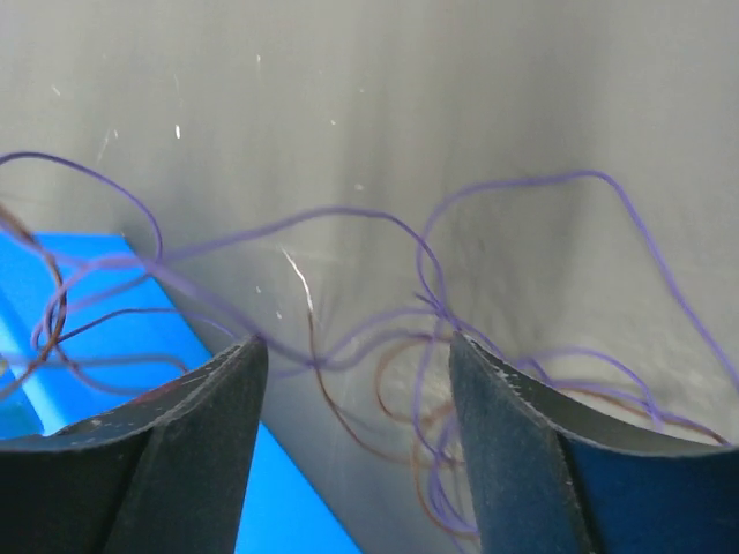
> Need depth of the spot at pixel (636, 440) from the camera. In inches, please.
2.7
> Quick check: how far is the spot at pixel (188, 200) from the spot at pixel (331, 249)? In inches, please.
4.5
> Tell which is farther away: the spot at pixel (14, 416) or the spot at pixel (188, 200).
spot at pixel (14, 416)
